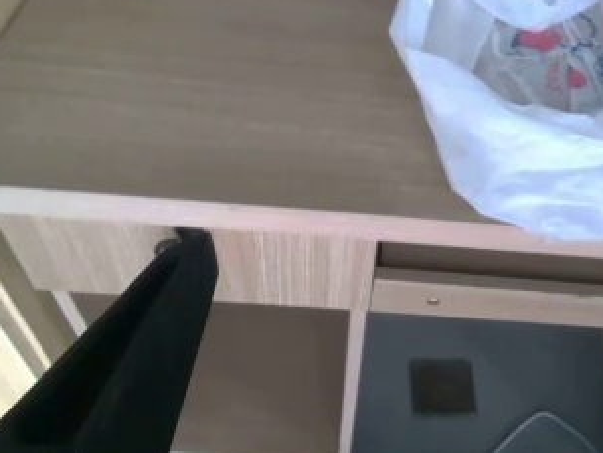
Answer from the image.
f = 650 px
Input: The point at 66,32 and the point at 76,406: which is further from the camera?
1) the point at 76,406
2) the point at 66,32
Output: 2)
Input: The point at 410,95 and the point at 350,402: which is further from the camera?
1) the point at 410,95
2) the point at 350,402
Output: 2)
Input: The point at 78,84 and the point at 426,434: which is further from the camera?
1) the point at 78,84
2) the point at 426,434
Output: 2)
